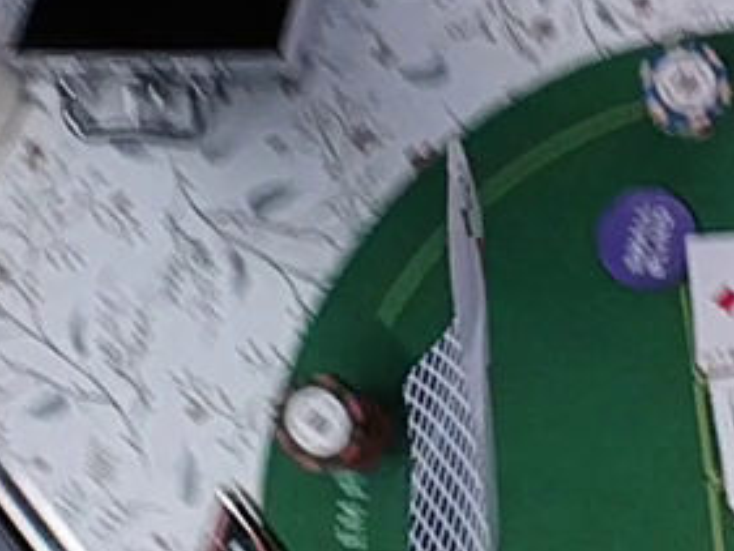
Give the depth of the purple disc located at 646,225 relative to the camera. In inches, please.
Close to 16.1 inches.

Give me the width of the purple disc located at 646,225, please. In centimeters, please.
About 4.0 centimeters across.

